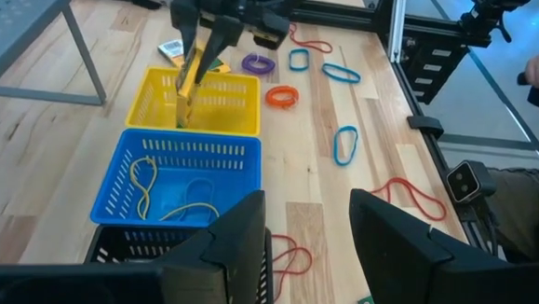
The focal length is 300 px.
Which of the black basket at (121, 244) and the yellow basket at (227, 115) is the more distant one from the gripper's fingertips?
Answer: The yellow basket.
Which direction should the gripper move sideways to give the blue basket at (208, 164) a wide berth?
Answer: Right.
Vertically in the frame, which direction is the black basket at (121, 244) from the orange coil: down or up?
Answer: Down.
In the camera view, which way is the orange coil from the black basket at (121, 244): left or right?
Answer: Right.
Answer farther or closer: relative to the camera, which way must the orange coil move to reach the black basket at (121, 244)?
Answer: Closer.
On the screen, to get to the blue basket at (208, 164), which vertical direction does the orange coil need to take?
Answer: Down.
